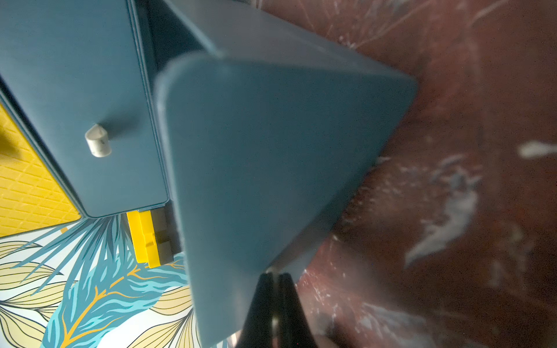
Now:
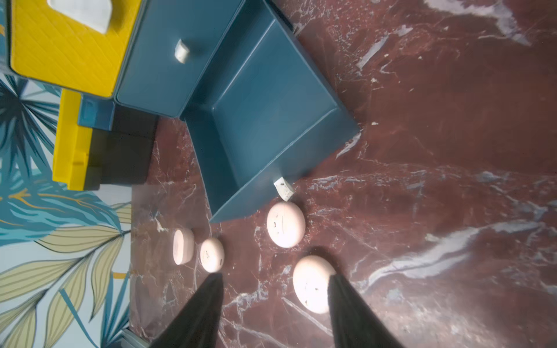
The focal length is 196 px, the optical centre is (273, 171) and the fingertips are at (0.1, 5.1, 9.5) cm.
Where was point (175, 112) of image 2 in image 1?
[161, 195]
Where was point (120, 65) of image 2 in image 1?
[60, 188]
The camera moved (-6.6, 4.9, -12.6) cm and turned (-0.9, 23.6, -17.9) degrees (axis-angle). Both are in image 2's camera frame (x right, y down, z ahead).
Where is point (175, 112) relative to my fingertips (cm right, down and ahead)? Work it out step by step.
Same point in image 1: (161, 195)
Lens distortion: small
Without the rotation = (161, 195) rotated by (0.9, -23.6, 17.9) degrees = (8, 134)
Parallax in x = 8 − 175 = -167 px
Pixels from centre = 8 − 273 = -265 px
Depth = (focal length × move right − pixels from centre × move ahead) ÷ parallax = (196 × (-6.6) − (-265) × (-12.6)) ÷ (-167) = (-1293.6 − 3339) ÷ (-167) = -4632.6 ÷ (-167) = 27.7 cm
Right of the camera ≈ -13.8 cm
Down from the camera ≈ -7.8 cm
From the fingertips = (right, down, depth) − fingertips = (-13.8, -7.8, 27.7) − (0.1, 5.1, 9.5) = (-13.9, -12.9, 18.2) cm
Would closing now pinch that exact spot? no
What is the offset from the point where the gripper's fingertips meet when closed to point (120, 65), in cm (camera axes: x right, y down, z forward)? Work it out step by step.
Same point in image 1: (60, 188)
Lens distortion: small
Without the rotation = (60, 188) rotated by (0.9, -23.6, 17.9) degrees = (-281, 42)
Parallax in x = -281 − 120 = -401 px
Pixels from centre = -281 − 273 = -554 px
Depth = (focal length × move right − pixels from centre × move ahead) ÷ parallax = (196 × (-6.6) − (-554) × (-12.6)) ÷ (-401) = (-1293.6 − 6980.4) ÷ (-401) = -8274 ÷ (-401) = 20.6 cm
Right of the camera ≈ -16.1 cm
Down from the camera ≈ -10.4 cm
From the fingertips = (right, down, depth) − fingertips = (-16.1, -10.4, 20.6) − (0.1, 5.1, 9.5) = (-16.2, -15.5, 11.1) cm
Would closing now pinch that exact spot? no
